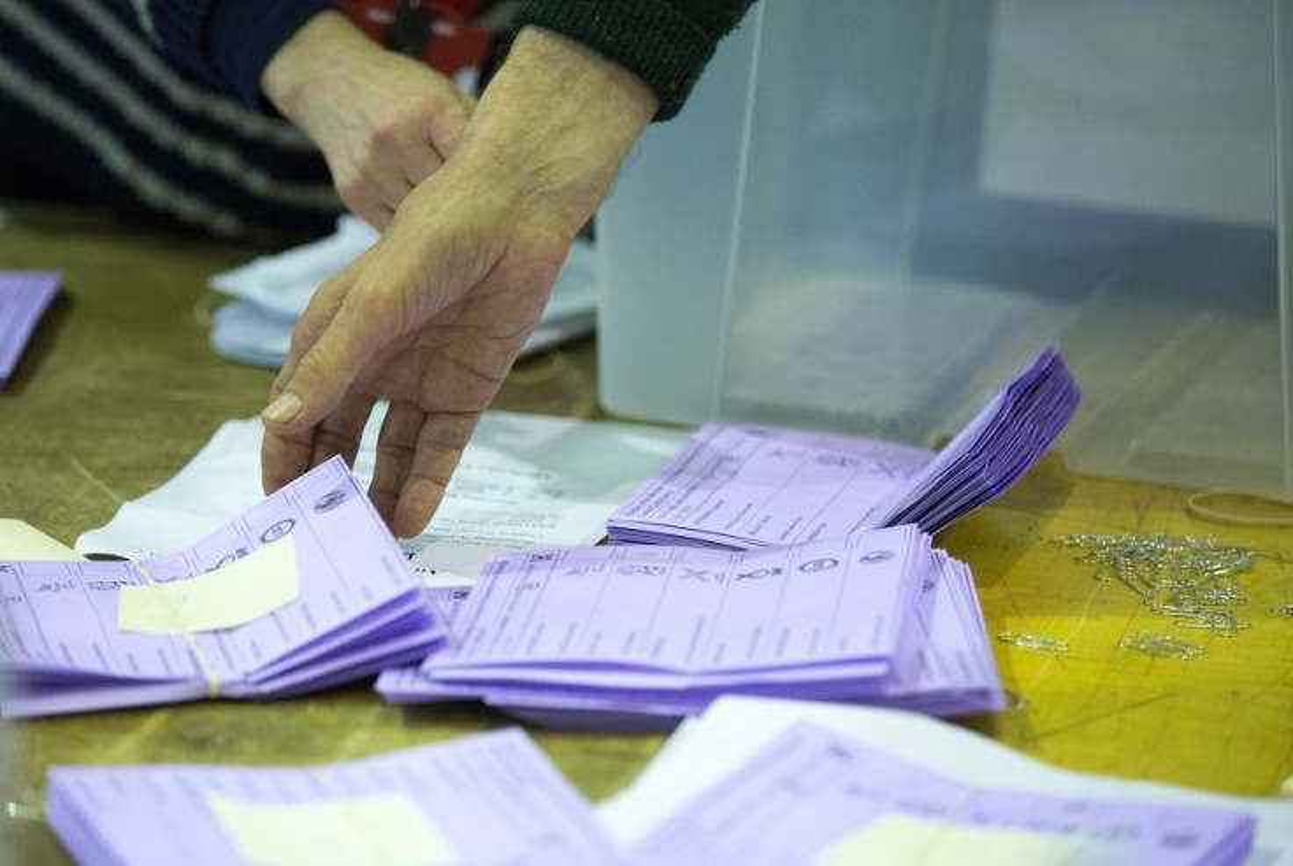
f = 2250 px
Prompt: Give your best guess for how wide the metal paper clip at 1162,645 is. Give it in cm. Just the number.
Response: 0.8

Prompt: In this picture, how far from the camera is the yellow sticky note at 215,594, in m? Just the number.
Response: 0.792

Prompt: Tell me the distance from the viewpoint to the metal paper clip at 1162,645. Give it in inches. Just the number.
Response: 32.1

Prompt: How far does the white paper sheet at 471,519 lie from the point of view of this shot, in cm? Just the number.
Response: 91.3

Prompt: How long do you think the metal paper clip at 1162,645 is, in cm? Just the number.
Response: 3.2

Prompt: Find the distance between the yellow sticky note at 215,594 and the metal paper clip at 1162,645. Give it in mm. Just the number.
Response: 340

